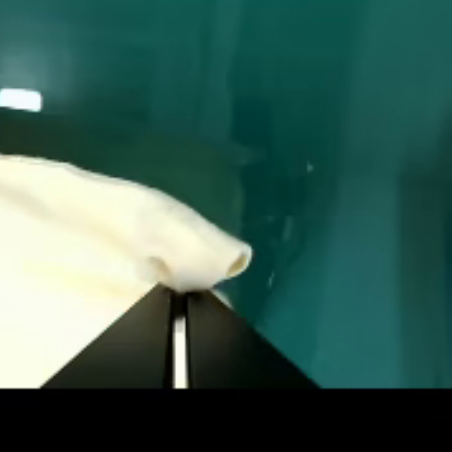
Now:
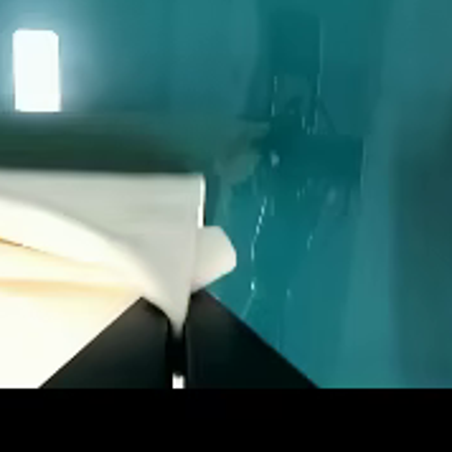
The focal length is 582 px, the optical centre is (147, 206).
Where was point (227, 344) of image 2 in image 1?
on the gripper
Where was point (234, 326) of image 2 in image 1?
on the gripper
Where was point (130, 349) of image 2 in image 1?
on the gripper
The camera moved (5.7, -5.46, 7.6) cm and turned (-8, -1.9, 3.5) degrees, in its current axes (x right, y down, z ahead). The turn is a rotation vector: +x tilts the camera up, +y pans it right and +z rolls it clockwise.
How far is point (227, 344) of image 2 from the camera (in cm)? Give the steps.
Same point in image 1: it moves with the camera, so can't triangulate
Depth ≈ 12.2 cm
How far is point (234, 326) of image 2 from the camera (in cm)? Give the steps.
Same point in image 1: it moves with the camera, so can't triangulate
Depth ≈ 13.3 cm
